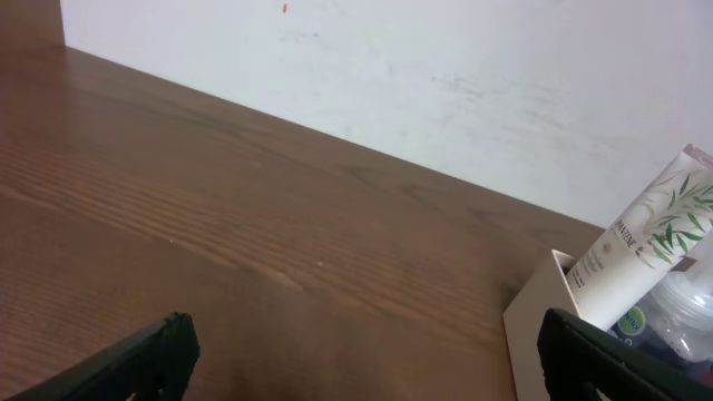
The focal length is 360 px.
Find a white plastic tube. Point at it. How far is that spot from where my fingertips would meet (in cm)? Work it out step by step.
Where the fingertips would meet: at (356, 329), depth ~ 9.5 cm
White plastic tube: at (664, 222), depth ~ 23.9 cm
Ahead = object depth - fingertip depth = 23.9 - 9.5 = 14.4 cm
Right of the fingertips ~ 20.5 cm
Down from the fingertips ~ -2.0 cm
Total distance = sqrt(ahead**2 + right**2 + down**2) = sqrt(14.4**2 + 20.5**2 + (-2.0)**2) = 25.1 cm
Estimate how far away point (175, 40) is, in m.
0.57
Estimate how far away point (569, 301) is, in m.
0.27
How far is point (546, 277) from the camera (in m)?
0.31
